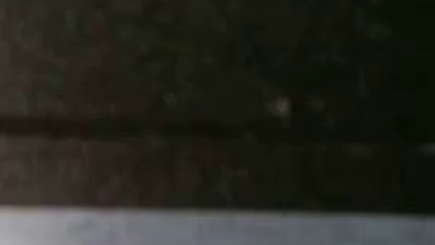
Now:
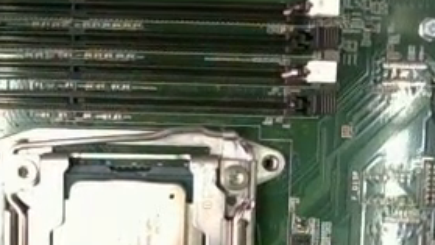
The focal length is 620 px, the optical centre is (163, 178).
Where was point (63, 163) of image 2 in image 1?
out of view
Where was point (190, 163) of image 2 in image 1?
out of view
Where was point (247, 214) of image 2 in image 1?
out of view
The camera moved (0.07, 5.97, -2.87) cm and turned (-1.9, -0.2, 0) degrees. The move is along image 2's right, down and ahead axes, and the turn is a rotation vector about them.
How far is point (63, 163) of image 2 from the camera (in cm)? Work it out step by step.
Same point in image 1: out of view, so can't triangulate
Estimated depth ≈ 20.2 cm
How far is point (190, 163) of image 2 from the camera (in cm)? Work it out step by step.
Same point in image 1: out of view, so can't triangulate
Estimated depth ≈ 20.2 cm
